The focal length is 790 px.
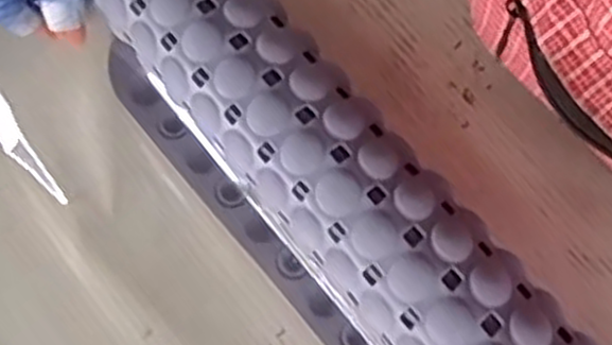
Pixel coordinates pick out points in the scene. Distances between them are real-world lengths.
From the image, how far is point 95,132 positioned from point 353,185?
17.7 centimetres

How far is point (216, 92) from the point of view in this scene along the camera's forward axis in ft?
1.373

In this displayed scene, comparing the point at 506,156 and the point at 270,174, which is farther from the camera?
the point at 506,156

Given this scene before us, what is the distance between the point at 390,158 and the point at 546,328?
0.111m

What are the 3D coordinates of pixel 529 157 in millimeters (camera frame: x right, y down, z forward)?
(134, -9, 465)

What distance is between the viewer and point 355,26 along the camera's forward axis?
1.628 ft

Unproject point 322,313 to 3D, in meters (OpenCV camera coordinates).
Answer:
(0.010, 0.078, 0.446)

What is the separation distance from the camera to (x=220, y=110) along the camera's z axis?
418 millimetres

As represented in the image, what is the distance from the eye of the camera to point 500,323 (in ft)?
1.222

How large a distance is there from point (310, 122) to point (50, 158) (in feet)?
0.552

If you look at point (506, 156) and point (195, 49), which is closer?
point (195, 49)

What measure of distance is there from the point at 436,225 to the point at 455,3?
0.176m

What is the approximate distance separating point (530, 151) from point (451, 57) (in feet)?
0.252

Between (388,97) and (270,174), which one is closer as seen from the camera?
(270,174)

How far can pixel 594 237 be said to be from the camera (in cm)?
45.5

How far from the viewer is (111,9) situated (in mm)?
454

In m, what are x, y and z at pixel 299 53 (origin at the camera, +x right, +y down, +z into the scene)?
(-0.003, -0.064, 0.421)

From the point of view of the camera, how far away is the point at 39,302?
1.502ft

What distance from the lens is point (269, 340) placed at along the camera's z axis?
1.466 feet

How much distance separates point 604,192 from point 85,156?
307 mm

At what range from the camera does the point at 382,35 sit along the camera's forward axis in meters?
0.494
